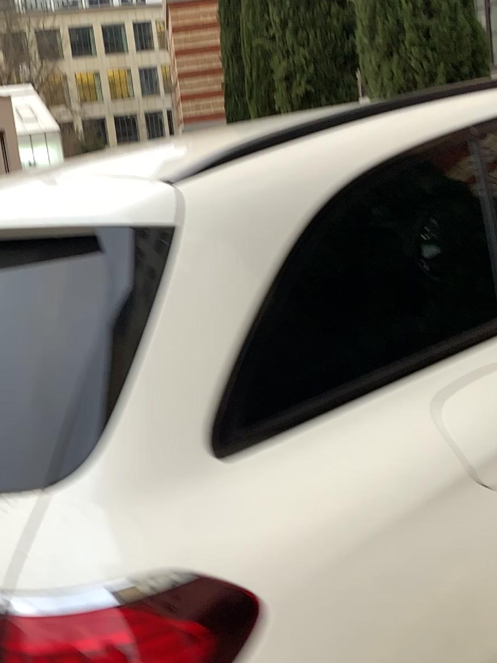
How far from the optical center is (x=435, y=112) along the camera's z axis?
1.71m

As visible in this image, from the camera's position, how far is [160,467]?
1.10m

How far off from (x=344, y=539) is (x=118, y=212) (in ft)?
1.78

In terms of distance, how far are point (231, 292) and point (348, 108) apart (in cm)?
59

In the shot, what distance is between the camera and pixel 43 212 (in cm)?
130

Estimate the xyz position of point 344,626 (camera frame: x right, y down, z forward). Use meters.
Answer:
(0.12, 0.36, 1.12)

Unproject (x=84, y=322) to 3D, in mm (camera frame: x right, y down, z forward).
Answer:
(-222, -13, 1193)

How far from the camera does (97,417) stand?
1110mm

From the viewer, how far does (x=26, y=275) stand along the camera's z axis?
1.28 metres

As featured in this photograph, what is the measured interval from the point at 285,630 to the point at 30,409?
1.36 feet

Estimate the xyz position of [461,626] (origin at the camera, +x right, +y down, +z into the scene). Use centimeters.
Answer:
(28, 39, 124)

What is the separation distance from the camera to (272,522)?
3.66 feet

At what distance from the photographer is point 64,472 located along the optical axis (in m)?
1.08

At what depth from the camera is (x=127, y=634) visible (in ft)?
3.28

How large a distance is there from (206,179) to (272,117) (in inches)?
18.4

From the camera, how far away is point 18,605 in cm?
101
